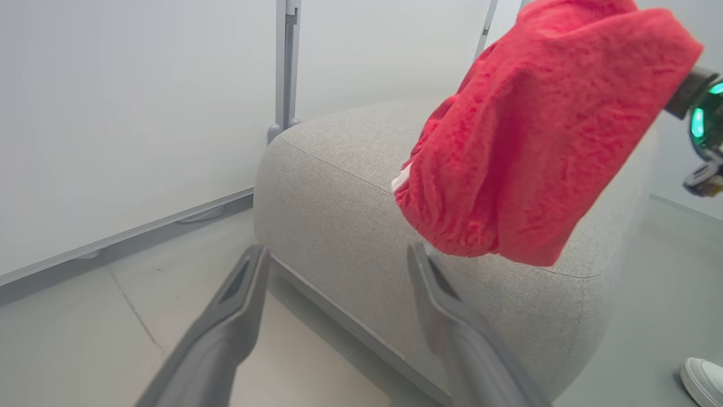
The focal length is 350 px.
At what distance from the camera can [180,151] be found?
705 mm

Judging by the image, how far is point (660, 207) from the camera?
131.0 cm

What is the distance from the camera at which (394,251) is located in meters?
0.435

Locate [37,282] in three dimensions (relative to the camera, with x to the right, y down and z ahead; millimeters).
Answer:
(-632, 155, 626)

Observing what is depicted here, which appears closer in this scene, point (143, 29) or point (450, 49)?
point (143, 29)

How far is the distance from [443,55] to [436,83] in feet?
0.361

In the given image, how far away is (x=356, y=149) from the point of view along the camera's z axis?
0.511 m

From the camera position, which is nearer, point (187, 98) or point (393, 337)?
point (393, 337)

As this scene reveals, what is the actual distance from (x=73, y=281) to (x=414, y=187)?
75.8cm

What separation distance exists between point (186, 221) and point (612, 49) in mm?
898

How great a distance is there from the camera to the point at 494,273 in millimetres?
373

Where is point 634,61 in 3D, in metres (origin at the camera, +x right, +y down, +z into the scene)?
(0.122, -0.063, 0.157)

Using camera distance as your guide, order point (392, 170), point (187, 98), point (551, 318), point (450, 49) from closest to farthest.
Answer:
point (551, 318) < point (392, 170) < point (187, 98) < point (450, 49)

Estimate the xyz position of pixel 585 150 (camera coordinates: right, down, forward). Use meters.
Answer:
(0.108, -0.026, 0.172)

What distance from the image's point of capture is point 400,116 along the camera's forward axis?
2.043 feet

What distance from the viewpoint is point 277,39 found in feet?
2.538

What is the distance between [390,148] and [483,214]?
0.318m

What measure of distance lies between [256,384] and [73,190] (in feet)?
1.514

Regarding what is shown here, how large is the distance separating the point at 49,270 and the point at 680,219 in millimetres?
1861

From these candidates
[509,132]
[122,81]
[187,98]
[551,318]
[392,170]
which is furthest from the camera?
[187,98]

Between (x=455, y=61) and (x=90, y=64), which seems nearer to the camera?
(x=90, y=64)

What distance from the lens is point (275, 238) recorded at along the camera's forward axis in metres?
0.605

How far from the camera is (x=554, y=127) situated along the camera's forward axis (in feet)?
0.560
